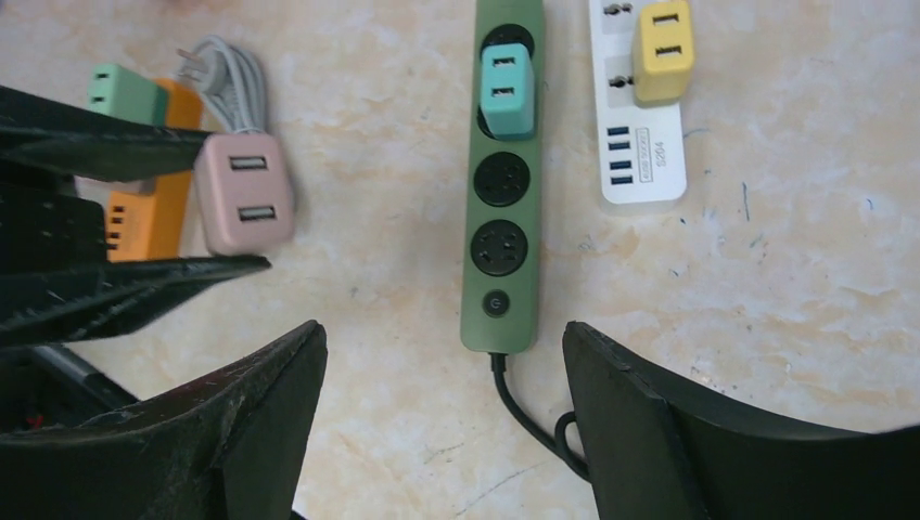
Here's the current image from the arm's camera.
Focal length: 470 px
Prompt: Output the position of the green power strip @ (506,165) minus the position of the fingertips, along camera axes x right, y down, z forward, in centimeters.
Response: (3.3, -8.4, 15.4)

